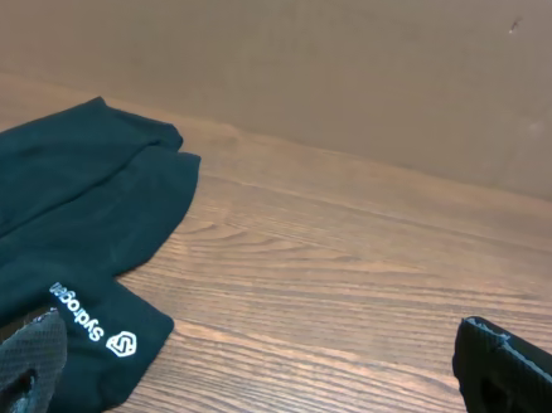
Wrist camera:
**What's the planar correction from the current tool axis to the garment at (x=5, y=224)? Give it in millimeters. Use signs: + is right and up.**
(-201, -93)

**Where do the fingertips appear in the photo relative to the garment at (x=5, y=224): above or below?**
below

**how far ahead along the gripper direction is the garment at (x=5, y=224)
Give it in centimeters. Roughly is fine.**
20

